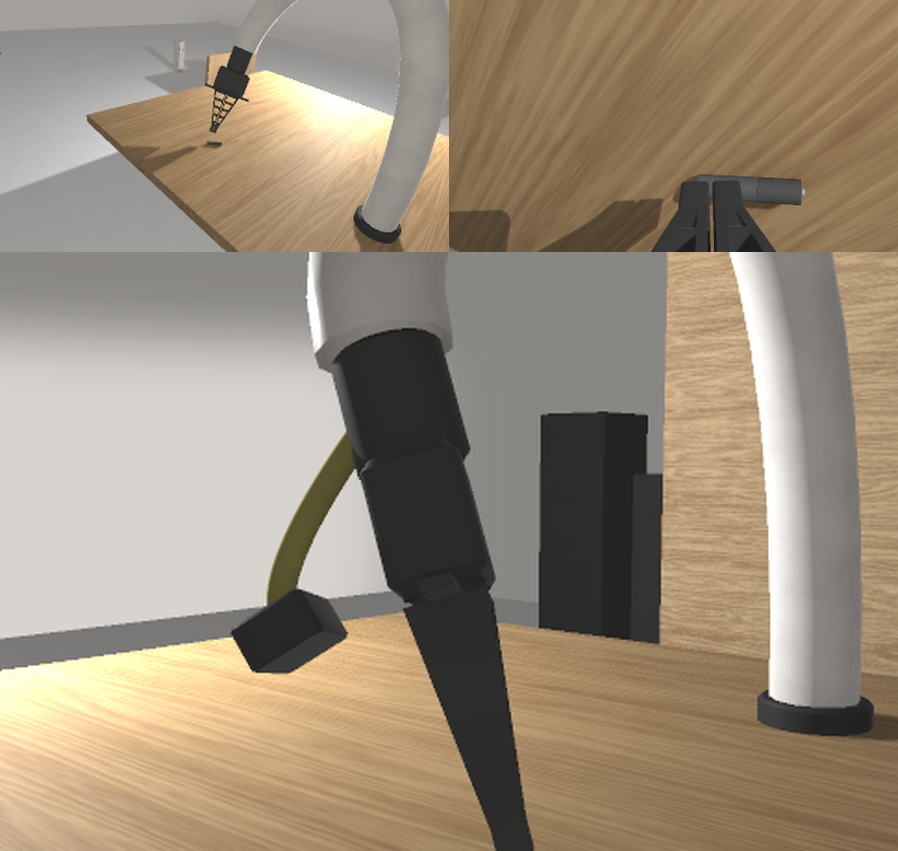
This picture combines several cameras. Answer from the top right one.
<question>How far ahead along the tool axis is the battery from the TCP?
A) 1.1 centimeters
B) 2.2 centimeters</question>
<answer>B</answer>
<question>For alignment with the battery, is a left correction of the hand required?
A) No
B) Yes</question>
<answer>A</answer>
